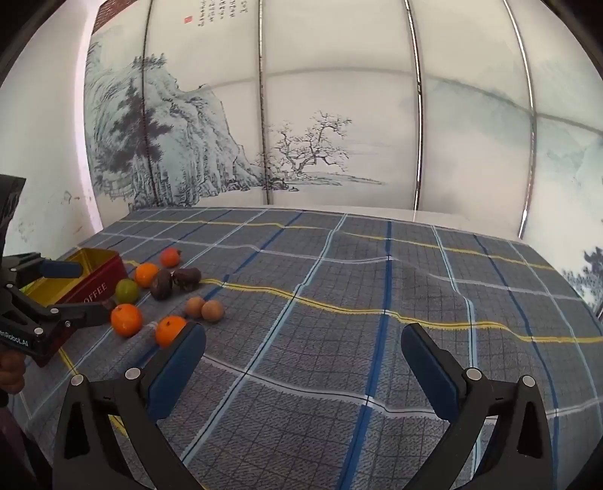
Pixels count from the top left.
Depth estimate for point (324, 225), please. Measure in cm. Digits only.
47.8
is point (182, 278) nearer to camera compared to point (297, 147)
Return a boolean.
true
Depth estimate for point (397, 86), please. Measure in cm. Digits only.
51.0
Which is further off, point (260, 336) or point (216, 366)?
point (260, 336)
Work out how far point (267, 153) is from the camera's viewpoint. Measure in cm. Digits only.
70.8
distance point (260, 336) and point (267, 153)
Measure in cm. Digits only.
64.6
